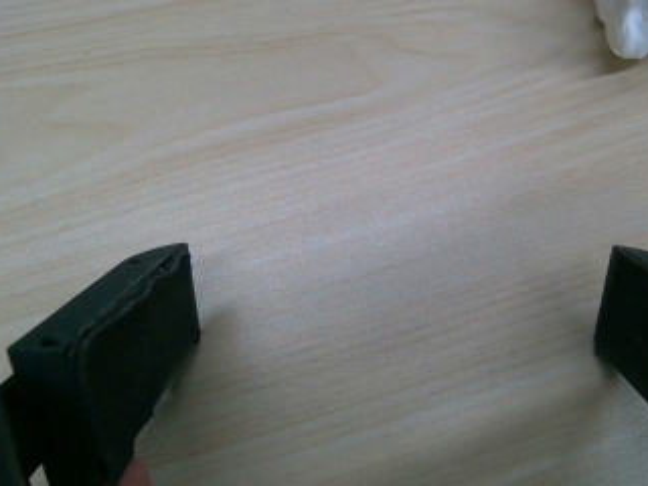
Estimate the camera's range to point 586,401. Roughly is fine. approx. 89 mm
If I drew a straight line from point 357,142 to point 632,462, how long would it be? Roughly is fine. approx. 99 mm
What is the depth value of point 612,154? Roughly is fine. approx. 116 mm
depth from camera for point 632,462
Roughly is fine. approx. 84 mm
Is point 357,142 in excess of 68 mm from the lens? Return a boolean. true
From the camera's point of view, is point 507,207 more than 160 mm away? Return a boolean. false
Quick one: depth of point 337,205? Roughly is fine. approx. 116 mm
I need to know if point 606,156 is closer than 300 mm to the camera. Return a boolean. true
